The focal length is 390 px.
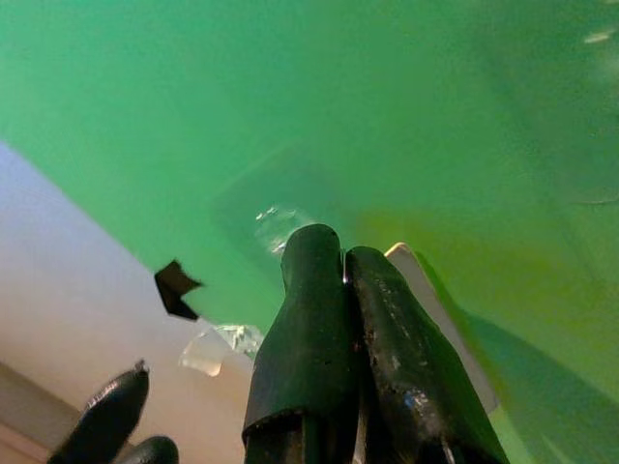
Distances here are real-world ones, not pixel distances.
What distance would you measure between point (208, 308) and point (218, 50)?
14.3 centimetres

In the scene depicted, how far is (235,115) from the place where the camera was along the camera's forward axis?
110 mm

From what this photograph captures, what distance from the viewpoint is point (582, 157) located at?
7.9 cm

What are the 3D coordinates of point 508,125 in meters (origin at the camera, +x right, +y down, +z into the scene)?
(0.041, -0.021, 0.081)

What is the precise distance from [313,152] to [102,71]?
7.2cm

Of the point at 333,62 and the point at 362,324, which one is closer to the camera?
the point at 362,324

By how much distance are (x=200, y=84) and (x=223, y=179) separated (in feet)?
0.105

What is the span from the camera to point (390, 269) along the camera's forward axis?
87 millimetres

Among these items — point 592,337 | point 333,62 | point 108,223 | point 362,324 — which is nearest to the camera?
point 362,324

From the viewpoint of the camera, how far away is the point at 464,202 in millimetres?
97

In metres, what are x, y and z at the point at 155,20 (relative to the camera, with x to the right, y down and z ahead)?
(-0.039, -0.053, 0.099)

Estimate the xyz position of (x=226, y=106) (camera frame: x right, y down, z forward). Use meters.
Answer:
(-0.023, -0.034, 0.109)

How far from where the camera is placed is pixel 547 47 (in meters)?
0.070

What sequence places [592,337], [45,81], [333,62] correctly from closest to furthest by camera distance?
[333,62], [592,337], [45,81]

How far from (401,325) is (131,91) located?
10.8 cm

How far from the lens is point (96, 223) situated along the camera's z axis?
0.197m

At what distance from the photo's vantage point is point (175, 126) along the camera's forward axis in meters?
0.123

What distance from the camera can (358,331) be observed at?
0.068 meters

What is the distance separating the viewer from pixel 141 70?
0.114m

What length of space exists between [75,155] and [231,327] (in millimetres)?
111

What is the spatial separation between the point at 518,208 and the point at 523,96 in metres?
0.027

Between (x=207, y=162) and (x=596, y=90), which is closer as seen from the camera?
(x=596, y=90)

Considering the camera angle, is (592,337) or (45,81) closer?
(592,337)
